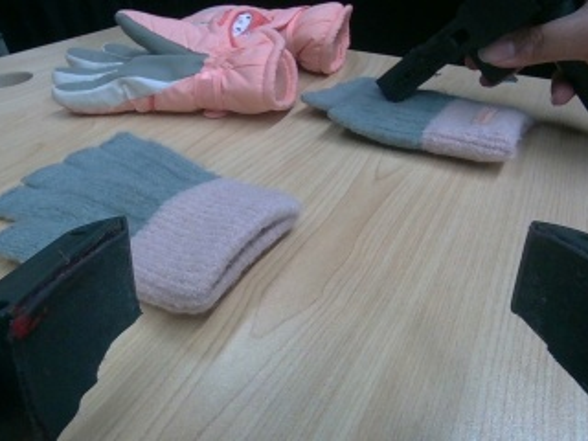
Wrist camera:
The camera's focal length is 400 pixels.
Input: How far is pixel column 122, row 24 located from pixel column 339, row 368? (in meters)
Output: approx. 0.335 m
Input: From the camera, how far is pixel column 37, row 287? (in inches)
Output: approx. 2.5 in
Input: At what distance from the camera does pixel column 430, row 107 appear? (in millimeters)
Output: approx. 287 mm
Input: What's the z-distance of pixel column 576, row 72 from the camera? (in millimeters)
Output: approx. 251 mm
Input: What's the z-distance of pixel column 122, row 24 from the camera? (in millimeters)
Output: approx. 335 mm
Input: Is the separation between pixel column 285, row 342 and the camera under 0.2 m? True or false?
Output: true
